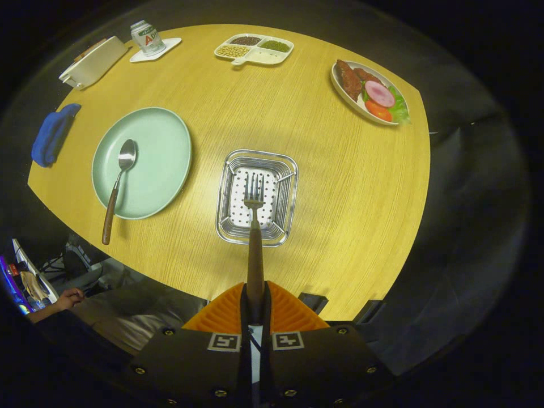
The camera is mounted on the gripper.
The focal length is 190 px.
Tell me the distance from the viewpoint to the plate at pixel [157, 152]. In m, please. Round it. 0.25
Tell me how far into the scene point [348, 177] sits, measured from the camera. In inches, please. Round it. 11
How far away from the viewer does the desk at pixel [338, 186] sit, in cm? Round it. 29
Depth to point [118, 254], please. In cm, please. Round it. 25
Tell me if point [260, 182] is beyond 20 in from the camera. No
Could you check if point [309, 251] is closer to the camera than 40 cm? Yes
